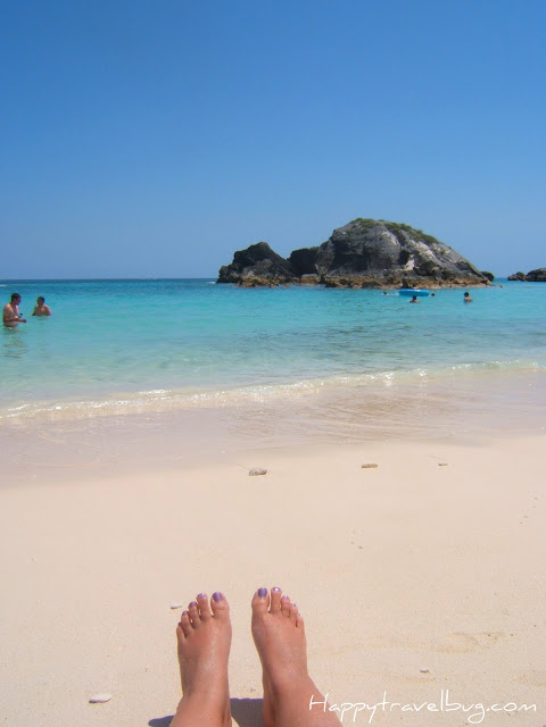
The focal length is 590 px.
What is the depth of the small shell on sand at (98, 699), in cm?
193.7
